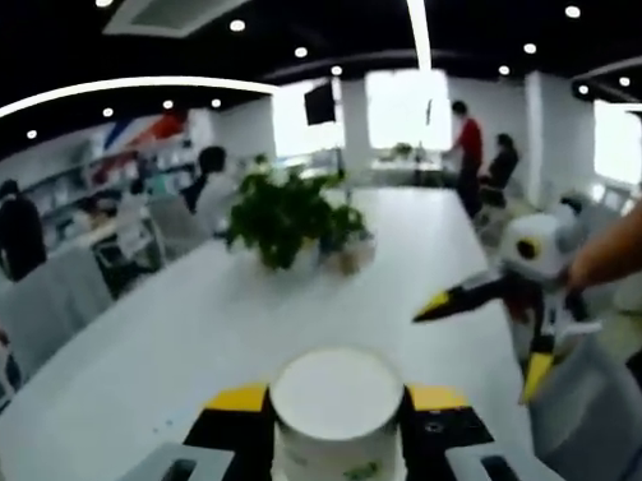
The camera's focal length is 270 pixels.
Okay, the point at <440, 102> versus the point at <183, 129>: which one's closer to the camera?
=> point at <440, 102>
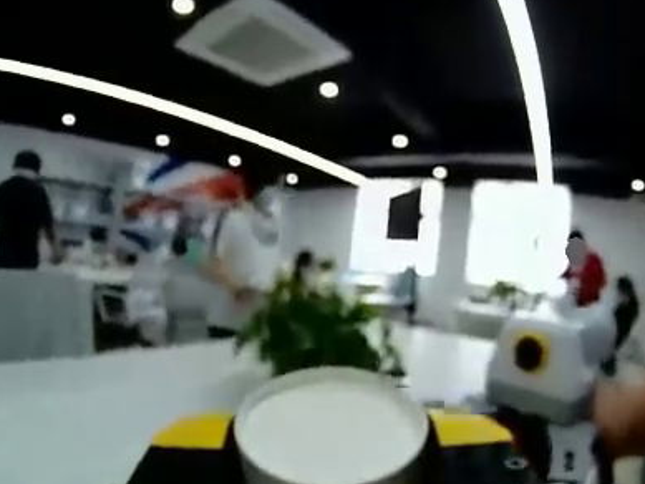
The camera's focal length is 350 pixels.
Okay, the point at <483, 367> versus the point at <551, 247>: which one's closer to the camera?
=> point at <483, 367>
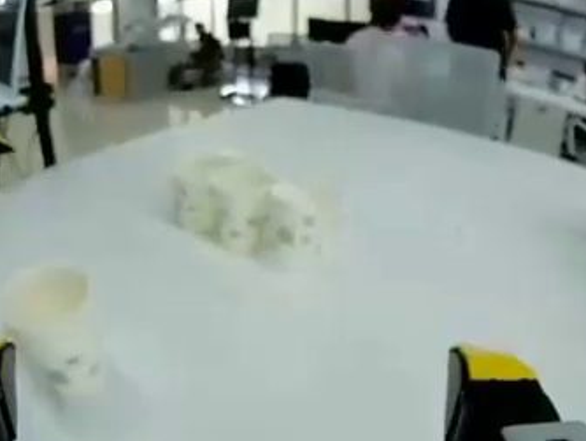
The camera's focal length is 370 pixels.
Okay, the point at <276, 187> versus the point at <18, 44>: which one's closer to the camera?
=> point at <276, 187>
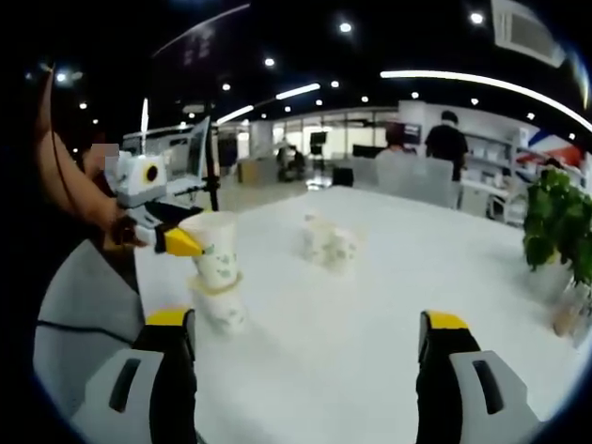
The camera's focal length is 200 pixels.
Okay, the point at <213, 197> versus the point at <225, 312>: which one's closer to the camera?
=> point at <225, 312>
